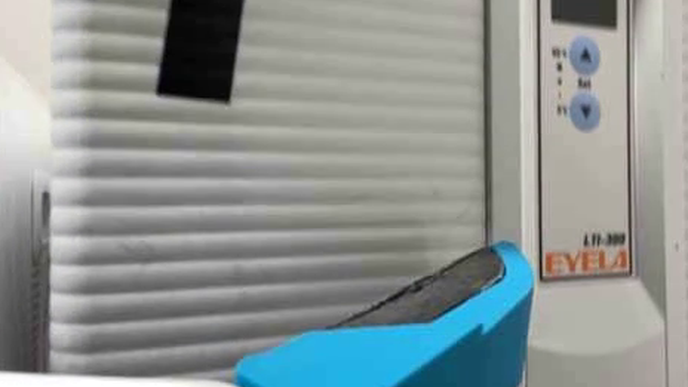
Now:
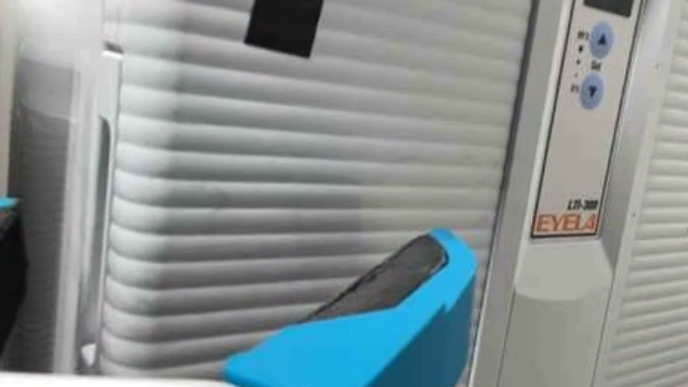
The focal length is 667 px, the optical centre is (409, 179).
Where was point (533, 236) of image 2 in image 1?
[542, 279]
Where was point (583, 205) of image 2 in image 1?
[605, 240]
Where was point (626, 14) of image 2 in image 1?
[611, 25]
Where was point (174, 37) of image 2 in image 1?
[81, 97]
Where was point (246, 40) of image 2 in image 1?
[159, 91]
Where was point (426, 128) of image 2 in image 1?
[378, 165]
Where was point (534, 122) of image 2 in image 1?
[513, 149]
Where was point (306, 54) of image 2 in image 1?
[226, 99]
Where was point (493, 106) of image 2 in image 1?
[458, 135]
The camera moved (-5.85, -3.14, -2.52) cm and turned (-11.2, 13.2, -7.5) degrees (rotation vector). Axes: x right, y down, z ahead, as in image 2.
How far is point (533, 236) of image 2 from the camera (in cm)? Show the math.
Match in image 1: (542, 279)
Lens distortion: small
With the camera's turn undone = (542, 279) rotated by (11.2, -13.2, 7.5) degrees = (381, 153)
Shift in x = 381 - 533 = -152 px
Pixels from centre = 381 - 409 = -28 px
Depth = (focal length · move right - pixels from centre · move ahead) / shift = (667 · (-5.85) - (-28) · (-2.52)) / (-152) = (-3901.95 - 70.56) / (-152) = -3972.51 / (-152) = 26.1 cm
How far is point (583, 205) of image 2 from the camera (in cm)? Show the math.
Match in image 1: (605, 240)
Lens distortion: small
With the camera's turn undone = (605, 240) rotated by (11.2, -13.2, 7.5) degrees = (445, 123)
Shift in x = 445 - 583 = -138 px
Pixels from centre = 445 - 409 = 36 px
Depth = (focal length · move right - pixels from centre · move ahead) / shift = (667 · (-5.85) - 36 · (-2.52)) / (-138) = (-3901.95 - (-90.72)) / (-138) = -3811.23 / (-138) = 27.6 cm
